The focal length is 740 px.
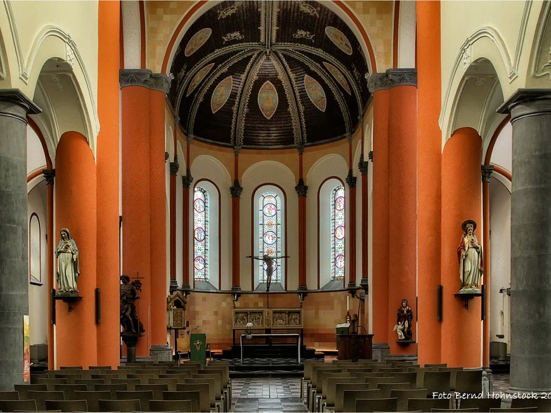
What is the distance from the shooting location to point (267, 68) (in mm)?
28311

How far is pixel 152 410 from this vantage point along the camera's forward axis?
716cm

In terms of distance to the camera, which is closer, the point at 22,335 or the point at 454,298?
the point at 22,335

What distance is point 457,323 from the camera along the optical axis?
13244 millimetres

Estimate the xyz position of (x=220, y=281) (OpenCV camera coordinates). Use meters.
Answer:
(-2.22, 3.01, 29.64)

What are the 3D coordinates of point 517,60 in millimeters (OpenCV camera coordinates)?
(3289, -1997, 10103)

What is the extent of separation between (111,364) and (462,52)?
8.94 metres

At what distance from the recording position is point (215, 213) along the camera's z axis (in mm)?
30264

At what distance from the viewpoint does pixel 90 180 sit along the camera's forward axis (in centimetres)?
1435

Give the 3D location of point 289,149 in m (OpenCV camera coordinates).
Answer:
(0.59, -2.36, 30.66)

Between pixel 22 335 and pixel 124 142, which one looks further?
pixel 124 142

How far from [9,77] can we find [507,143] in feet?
49.7

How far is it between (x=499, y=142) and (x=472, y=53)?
933 cm

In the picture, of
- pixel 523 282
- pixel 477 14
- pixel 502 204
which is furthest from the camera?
pixel 502 204

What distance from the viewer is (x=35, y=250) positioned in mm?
24487

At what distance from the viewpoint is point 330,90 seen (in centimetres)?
2833

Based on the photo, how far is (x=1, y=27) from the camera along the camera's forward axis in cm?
955

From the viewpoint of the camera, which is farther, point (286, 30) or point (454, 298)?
point (286, 30)

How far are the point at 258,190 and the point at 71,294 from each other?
17.9 m

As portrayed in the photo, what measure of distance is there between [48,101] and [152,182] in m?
6.71

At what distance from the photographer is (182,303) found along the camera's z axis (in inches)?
916

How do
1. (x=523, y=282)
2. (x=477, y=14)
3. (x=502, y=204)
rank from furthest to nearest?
(x=502, y=204) > (x=477, y=14) > (x=523, y=282)

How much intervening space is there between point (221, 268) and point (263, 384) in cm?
1204
